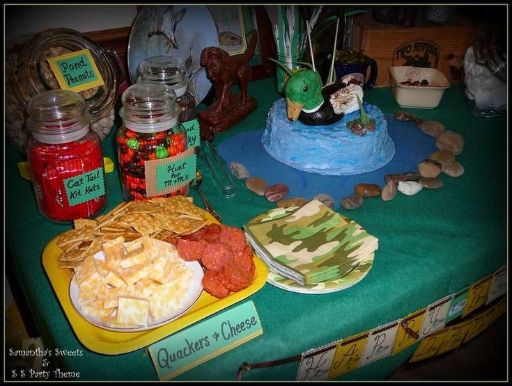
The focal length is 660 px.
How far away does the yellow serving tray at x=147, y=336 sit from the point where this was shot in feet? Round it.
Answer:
3
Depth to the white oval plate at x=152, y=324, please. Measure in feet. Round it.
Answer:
3
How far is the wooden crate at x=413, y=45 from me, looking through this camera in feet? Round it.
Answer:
6
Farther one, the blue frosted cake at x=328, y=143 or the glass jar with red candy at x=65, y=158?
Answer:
blue frosted cake
